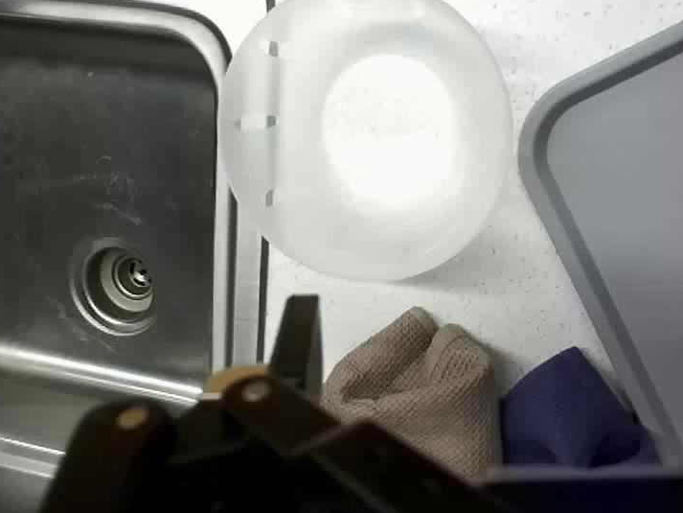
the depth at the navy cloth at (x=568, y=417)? about 51.0 cm
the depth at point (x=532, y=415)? about 51.6 cm
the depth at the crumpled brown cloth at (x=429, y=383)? about 54.1 cm
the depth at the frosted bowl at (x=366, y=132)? about 54.4 cm
